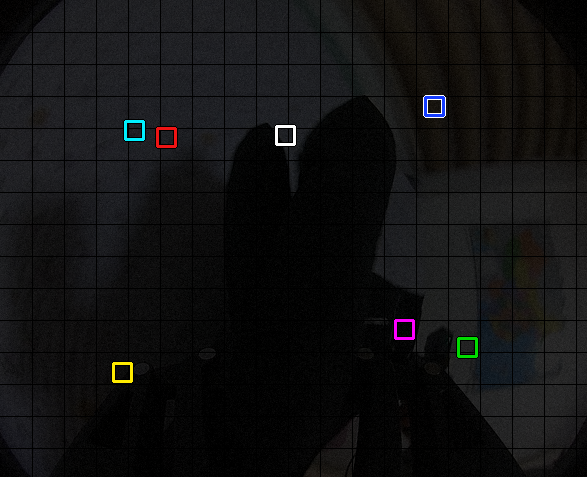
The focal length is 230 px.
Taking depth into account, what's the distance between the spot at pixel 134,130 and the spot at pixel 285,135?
Around 27.6 centimetres.

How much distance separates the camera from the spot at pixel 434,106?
The spot at pixel 434,106 sits about 72.1 centimetres away.

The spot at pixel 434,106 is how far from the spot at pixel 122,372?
About 124.0 centimetres, straight-line.

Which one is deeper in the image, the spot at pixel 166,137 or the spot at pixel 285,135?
The spot at pixel 285,135, I'd say.

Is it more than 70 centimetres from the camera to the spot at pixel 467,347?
Yes

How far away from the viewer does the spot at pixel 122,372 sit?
The camera is 12.6 centimetres from the spot at pixel 122,372.

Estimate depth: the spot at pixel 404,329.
The depth is 39.3 centimetres.

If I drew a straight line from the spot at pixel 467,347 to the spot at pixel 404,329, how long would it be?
I get 94.2 centimetres.

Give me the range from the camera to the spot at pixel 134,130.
Looks like 15.5 centimetres.

